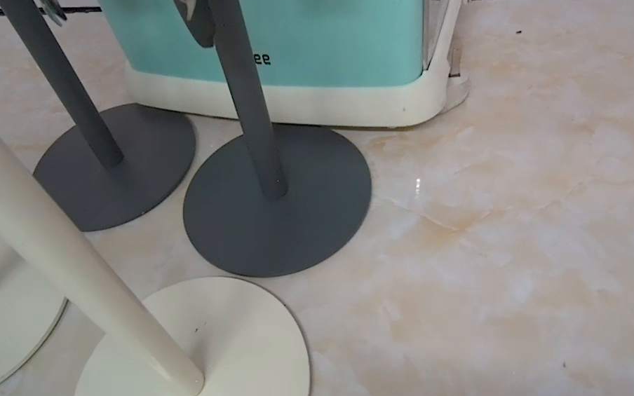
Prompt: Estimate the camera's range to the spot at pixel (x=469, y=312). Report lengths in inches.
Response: 10.7in.

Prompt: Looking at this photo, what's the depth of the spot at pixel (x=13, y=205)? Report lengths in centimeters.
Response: 14.7cm.

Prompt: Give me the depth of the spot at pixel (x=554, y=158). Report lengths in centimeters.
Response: 33.8cm.

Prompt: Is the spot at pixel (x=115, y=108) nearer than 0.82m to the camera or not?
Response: Yes.

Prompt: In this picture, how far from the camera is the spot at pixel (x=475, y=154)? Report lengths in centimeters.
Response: 35.2cm.

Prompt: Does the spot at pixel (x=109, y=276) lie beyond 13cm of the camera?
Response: Yes.

